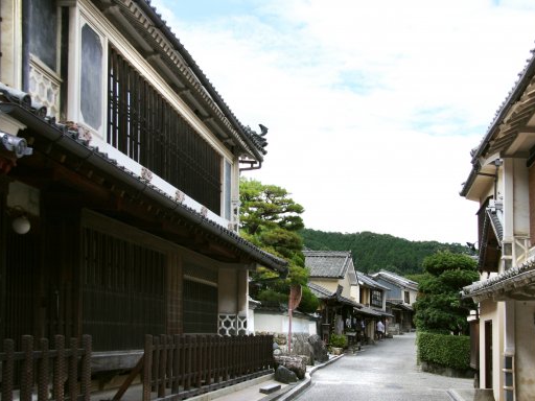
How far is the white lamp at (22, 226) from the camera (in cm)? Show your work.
Edge pixels: (21, 215), (21, 235)
Physical span: about 25.7 cm
Apparent span = 235 - 215 = 20 px
Focal length: about 710 px
Distance from the camera = focal length * physical span / apparent span = 710 * 25.7 / 20 = 912.4 cm
